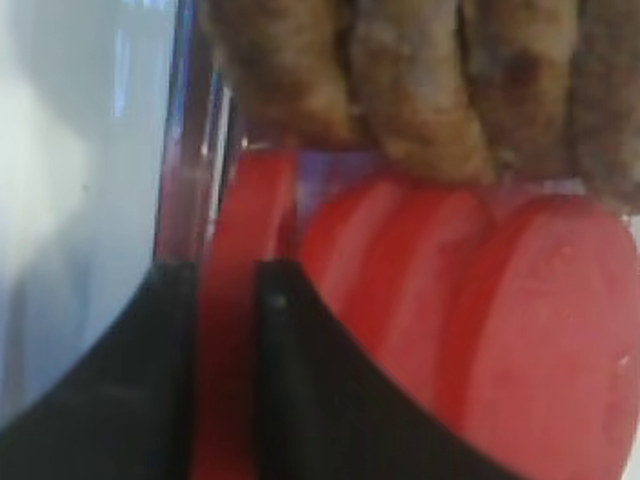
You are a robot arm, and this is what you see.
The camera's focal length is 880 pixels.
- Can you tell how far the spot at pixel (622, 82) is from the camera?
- 141 mm
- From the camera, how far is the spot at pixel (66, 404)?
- 80 mm
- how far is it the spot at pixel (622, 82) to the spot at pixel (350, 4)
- 45 mm
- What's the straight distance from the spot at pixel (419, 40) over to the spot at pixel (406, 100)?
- 10 mm
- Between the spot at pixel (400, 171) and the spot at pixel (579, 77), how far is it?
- 34 mm
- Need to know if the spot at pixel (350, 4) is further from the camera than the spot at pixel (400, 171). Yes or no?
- no
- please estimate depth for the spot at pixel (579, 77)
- 142 mm
